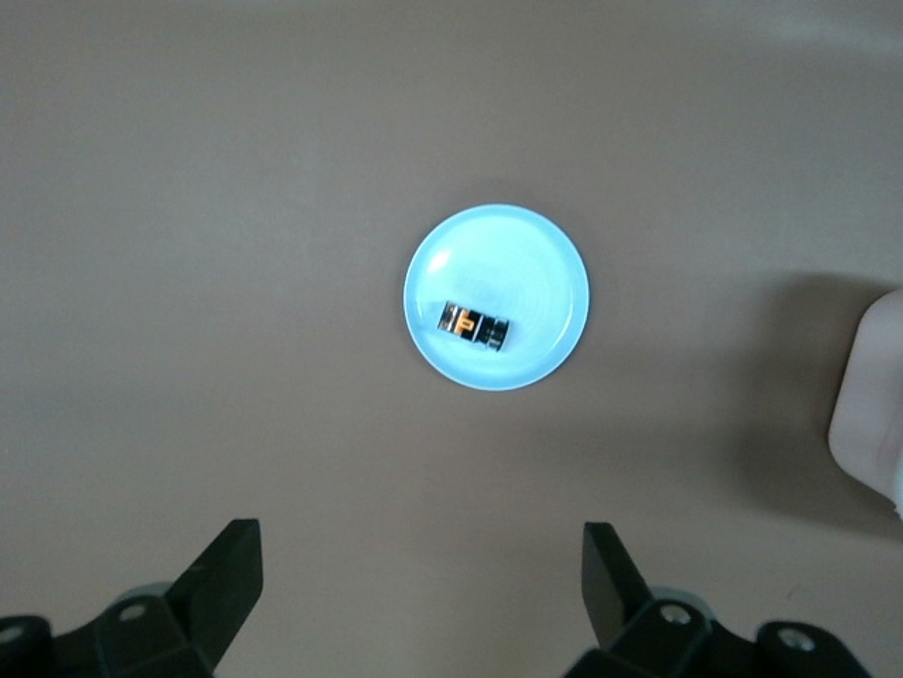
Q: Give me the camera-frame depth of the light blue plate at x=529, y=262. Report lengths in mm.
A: 559 mm
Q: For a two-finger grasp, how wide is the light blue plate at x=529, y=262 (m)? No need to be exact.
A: 0.19 m
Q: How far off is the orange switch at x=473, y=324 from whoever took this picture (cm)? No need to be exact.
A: 54 cm
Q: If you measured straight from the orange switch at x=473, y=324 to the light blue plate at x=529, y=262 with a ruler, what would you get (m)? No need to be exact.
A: 0.09 m
